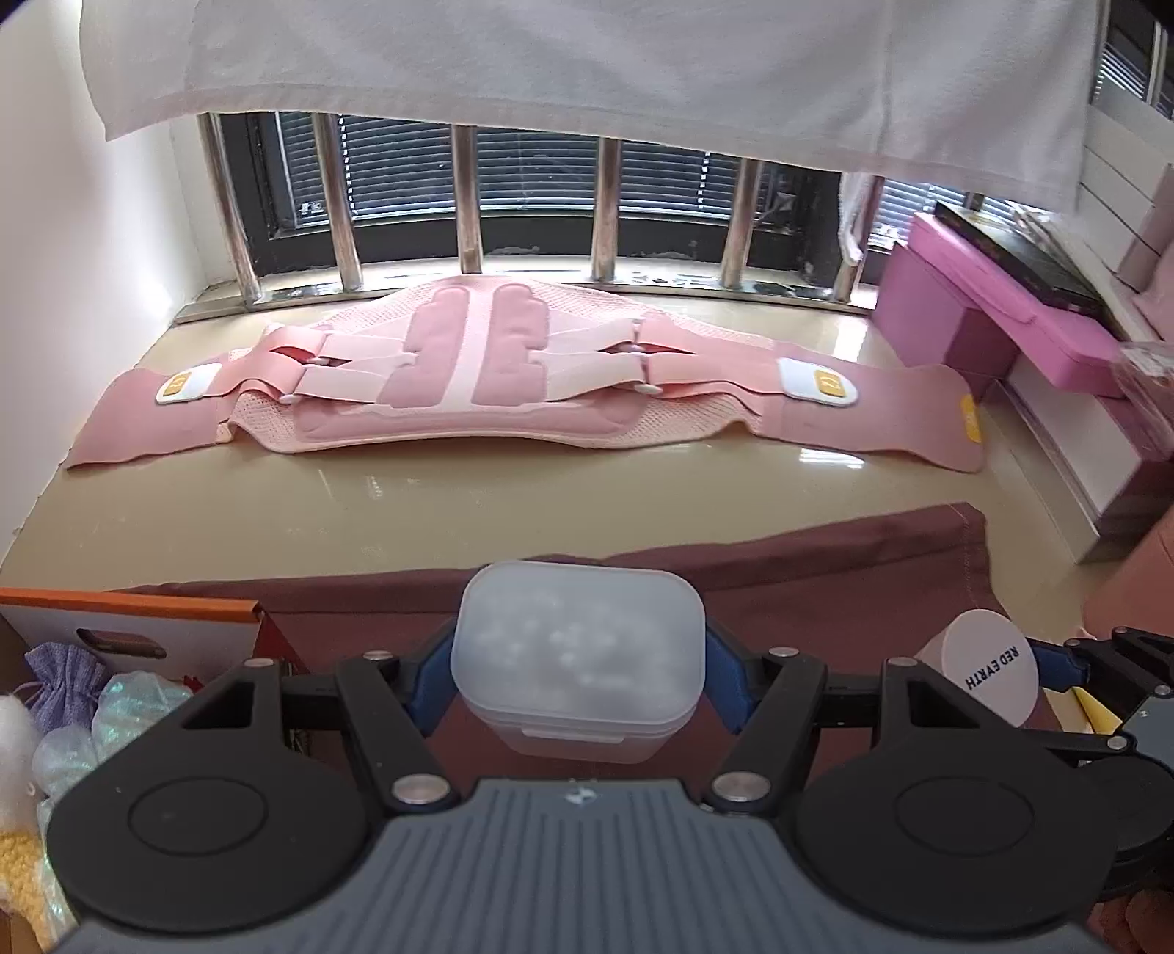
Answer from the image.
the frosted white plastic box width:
6.1 centimetres
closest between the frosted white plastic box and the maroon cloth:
the frosted white plastic box
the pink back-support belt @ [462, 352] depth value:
43.3 centimetres
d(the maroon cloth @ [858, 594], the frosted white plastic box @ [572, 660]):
22.4 centimetres
